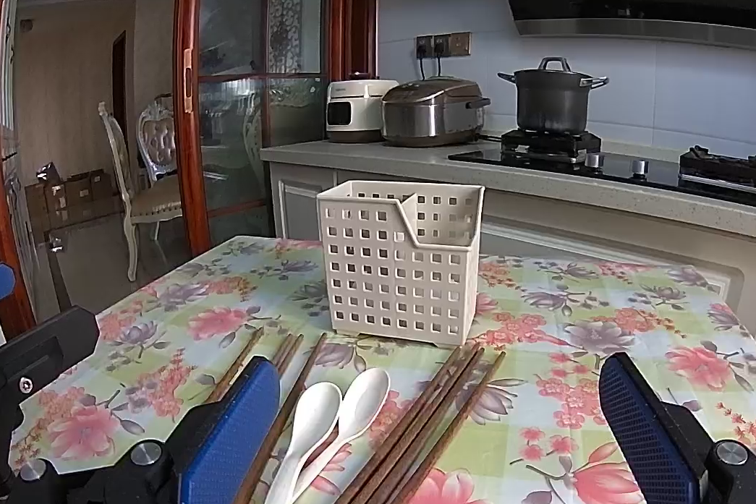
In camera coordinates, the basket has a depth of 405 mm.
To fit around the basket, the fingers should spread 148 mm.
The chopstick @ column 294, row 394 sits 349 mm from the camera.
